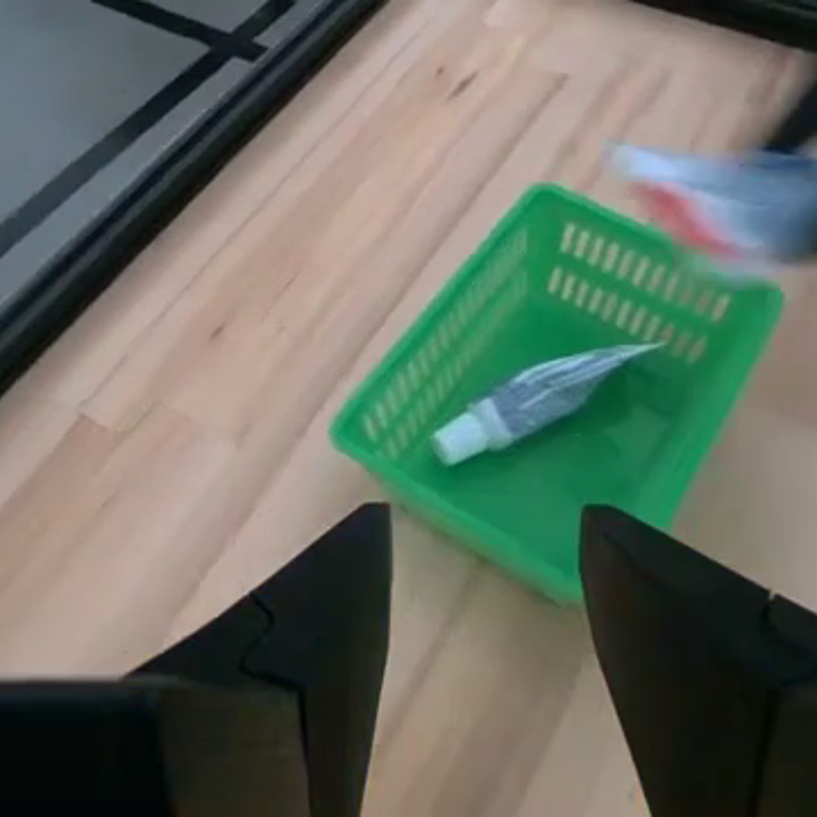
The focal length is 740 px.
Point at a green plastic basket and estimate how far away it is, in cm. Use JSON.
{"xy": [602, 341], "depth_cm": 33.7}
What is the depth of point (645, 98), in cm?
43.1
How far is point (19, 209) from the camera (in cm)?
159.6
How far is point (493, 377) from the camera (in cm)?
32.5
